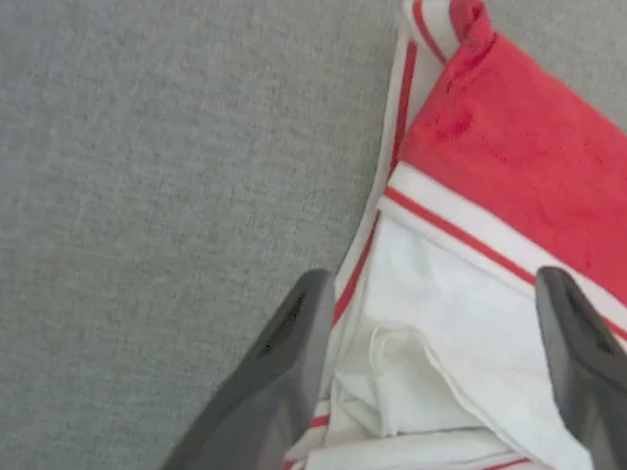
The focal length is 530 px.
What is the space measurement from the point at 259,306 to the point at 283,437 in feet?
0.31

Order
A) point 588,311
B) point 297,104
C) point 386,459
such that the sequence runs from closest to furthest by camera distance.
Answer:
point 588,311, point 386,459, point 297,104

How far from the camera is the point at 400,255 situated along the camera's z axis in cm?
17.4

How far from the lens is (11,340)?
16.4cm

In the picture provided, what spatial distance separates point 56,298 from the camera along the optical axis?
16.7 centimetres

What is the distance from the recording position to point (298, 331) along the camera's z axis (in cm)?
9.2

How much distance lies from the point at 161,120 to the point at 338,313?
0.08m

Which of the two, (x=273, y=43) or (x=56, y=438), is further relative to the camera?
(x=273, y=43)

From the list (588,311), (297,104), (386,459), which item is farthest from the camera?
(297,104)

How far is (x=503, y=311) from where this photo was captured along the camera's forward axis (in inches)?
6.96

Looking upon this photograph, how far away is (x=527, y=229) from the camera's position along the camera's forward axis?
0.595 ft

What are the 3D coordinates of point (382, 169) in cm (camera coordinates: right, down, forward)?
(2.5, -2.4, 18.8)

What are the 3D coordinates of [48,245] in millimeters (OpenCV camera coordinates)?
(-76, 3, 168)

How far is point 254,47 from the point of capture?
0.607 ft

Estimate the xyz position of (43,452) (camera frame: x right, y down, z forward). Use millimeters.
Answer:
(-78, 64, 164)

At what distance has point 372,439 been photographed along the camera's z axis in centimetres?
16.8

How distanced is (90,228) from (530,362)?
0.15 meters

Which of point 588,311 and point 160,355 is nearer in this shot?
point 588,311

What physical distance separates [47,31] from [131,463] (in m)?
0.13

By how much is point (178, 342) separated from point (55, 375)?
0.04 meters

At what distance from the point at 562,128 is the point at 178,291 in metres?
0.15

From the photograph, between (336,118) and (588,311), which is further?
(336,118)

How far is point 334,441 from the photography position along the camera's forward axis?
0.17m
